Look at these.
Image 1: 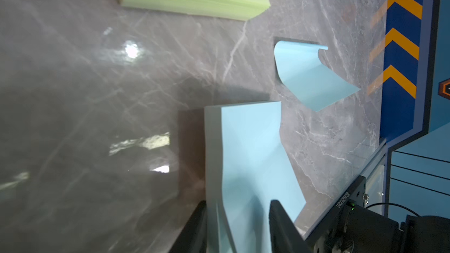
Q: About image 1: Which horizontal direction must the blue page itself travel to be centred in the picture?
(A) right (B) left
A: (B)
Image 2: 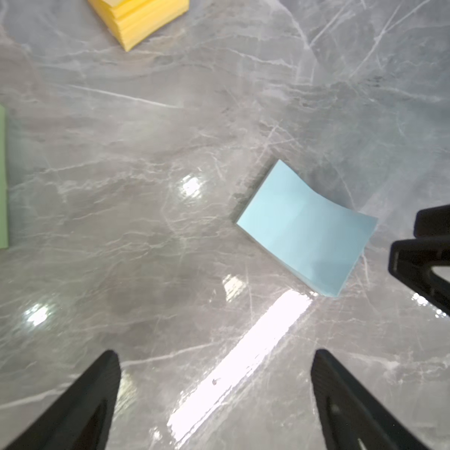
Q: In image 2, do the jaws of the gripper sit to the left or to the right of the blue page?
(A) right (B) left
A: (B)
